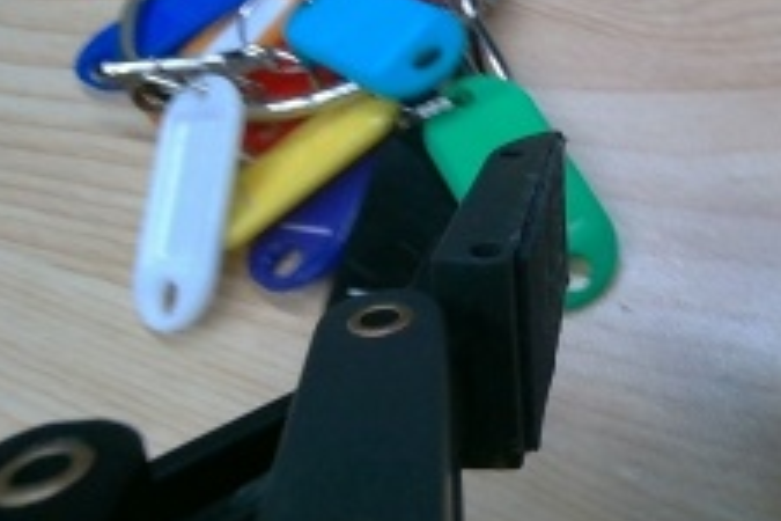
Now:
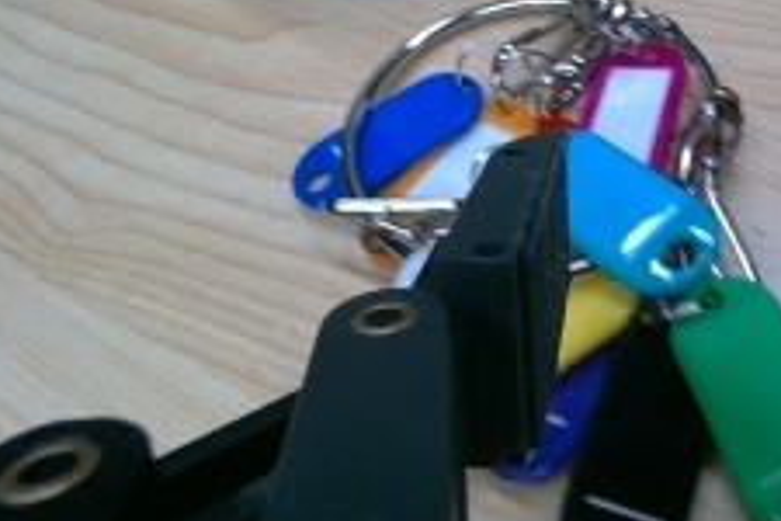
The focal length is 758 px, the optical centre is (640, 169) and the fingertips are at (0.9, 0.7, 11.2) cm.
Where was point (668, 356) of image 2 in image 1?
[422, 150]
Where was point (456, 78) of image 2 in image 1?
out of view
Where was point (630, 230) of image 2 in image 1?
[387, 50]
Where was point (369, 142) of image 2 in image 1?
[152, 21]
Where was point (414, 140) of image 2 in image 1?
[196, 14]
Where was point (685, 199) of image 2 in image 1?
[435, 12]
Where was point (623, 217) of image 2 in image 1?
[381, 39]
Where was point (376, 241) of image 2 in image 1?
[146, 98]
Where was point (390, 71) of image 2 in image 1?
out of view
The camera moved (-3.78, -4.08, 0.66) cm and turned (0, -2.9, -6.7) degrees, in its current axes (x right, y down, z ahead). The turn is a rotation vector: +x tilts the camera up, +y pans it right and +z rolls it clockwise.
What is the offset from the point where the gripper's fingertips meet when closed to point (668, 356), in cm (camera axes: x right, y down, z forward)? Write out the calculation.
In image 1: (422, 150)
Lens distortion: small
Corrected for the turn = (422, 150) rotated by (0, 2.9, 6.7) degrees = (467, 127)
Parallax in y = 127 - 356 = -229 px
Pixels from centre = 127 - 169 = -42 px
Depth = (focal length * move down - pixels from centre * move ahead) / parallax = (758 * (-4.08) - (-42) * 0.66) / (-229) = (-3092.64 - (-27.72)) / (-229) = -3064.92 / (-229) = 13.4 cm
Right of the camera = (x - centre x) * depth / focal length = (668 - 640) * 13.4 / 758 = 0.5 cm
Down from the camera = (y - centre y) * depth / focal length = (356 - 169) * 13.4 / 758 = 3.3 cm
From the fingertips = (right, down, depth) - fingertips = (0.5, 3.3, 13.4) - (0.9, 0.7, 11.2) = (-0.4, 2.6, 2.2) cm
Between the fingers? no
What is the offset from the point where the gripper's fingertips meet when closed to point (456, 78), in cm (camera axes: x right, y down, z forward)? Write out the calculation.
In image 1: out of view, so can't triangulate
Depth by eye ~ 18.1 cm
Right of the camera = (x - centre x) * depth / focal length = (456 - 640) * 18.1 / 758 = -4.4 cm
Down from the camera = (y - centre y) * depth / focal length = (78 - 169) * 18.1 / 758 = -2.2 cm
From the fingertips = (right, down, depth) - fingertips = (-4.4, -2.2, 18.1) - (0.9, 0.7, 11.2) = (-5.3, -2.9, 6.9) cm
Between the fingers? no
